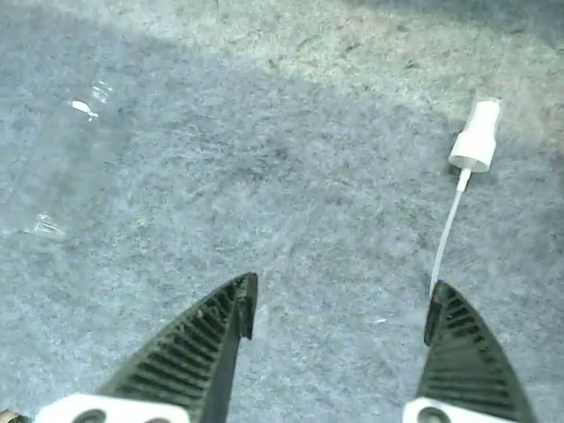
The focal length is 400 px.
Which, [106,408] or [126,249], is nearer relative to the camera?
[106,408]

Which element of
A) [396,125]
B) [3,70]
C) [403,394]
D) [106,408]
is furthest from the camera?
[3,70]

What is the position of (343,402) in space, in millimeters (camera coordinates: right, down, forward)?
(30, 113, 236)

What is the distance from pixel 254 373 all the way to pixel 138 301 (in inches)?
3.47

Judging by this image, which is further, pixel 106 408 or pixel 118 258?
pixel 118 258

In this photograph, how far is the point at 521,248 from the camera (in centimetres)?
23.3

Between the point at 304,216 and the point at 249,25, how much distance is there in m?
0.139

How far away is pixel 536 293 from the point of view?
0.750 feet

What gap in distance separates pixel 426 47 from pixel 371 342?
18.9cm

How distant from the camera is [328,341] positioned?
0.242m

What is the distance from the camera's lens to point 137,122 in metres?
0.277

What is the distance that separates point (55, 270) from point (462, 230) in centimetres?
26.6

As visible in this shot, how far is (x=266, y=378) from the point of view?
0.244m

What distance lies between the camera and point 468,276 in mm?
235

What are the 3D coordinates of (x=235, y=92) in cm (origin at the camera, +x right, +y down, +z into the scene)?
(-3.8, -8.1, 27.0)

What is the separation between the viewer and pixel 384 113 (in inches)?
10.03

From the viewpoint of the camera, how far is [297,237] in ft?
0.826
